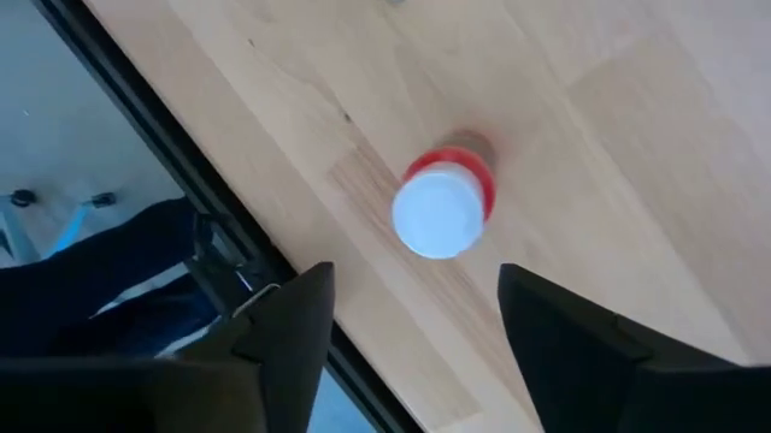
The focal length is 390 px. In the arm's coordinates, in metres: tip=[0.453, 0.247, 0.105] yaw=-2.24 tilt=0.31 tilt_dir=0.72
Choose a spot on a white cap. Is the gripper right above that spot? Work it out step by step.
White cap: at (437, 212)
Going straight down, the gripper lands at: (430, 261)
Error right in the picture ≈ 0.001 m
Error up in the picture ≈ 0.016 m
Picture right, in the arm's axes = (cos(yaw), sin(yaw)) = (cos(-2.24), sin(-2.24)) = (-0.620, -0.784)
Picture up, in the arm's axes = (-sin(yaw), cos(yaw)) = (0.784, -0.620)
Move = error right × picture right + error up × picture up = 0.001 × (-0.620, -0.784) + 0.016 × (0.784, -0.620) = (0.012, -0.011) m
Goal = tip + move = (0.453, 0.247) + (0.012, -0.011) = (0.465, 0.236) m
Distance to move = √(0.012² + (-0.011)²) = 0.016 m
Lined up (within 0.02 m)? 0.016 < 0.02, so yes
